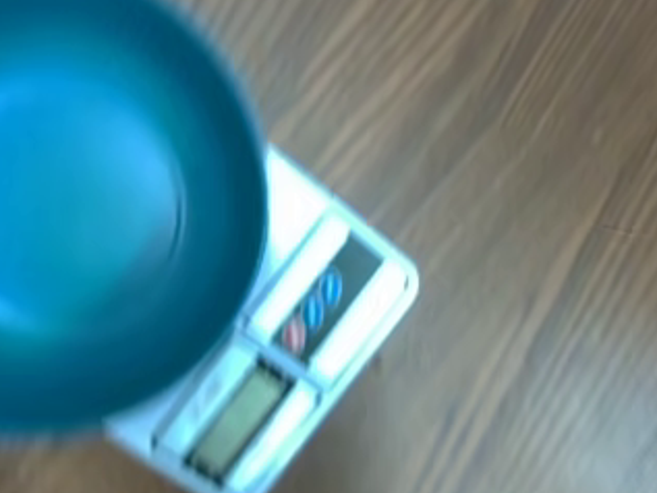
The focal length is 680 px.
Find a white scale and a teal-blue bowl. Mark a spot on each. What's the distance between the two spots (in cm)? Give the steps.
White scale: pixel (222, 433), depth ≈ 33.0 cm
Teal-blue bowl: pixel (5, 148), depth ≈ 28.0 cm
Offset across the image ≈ 15.1 cm
Depth offset = 33.0 − 28.0 = 5.0 cm
Total distance = √(offset across the image² + depth offset²) = √(15.1² + 5.0²) = 15.9 cm
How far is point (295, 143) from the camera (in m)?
0.339
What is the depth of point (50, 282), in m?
0.293
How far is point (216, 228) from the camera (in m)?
0.281
